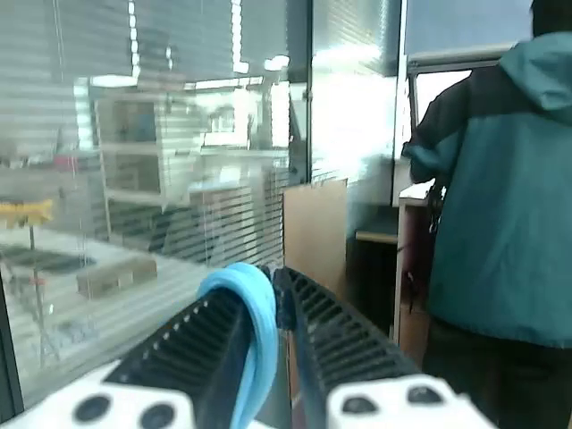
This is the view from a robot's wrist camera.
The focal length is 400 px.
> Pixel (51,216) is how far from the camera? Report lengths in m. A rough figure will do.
0.71 m.
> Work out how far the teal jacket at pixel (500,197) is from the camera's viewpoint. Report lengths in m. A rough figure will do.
0.88 m.
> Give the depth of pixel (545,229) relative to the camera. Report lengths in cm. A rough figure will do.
84 cm.
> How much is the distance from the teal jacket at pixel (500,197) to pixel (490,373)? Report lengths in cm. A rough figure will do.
42 cm.
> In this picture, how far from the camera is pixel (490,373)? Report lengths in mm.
962 mm.
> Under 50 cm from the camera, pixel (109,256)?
Nope.
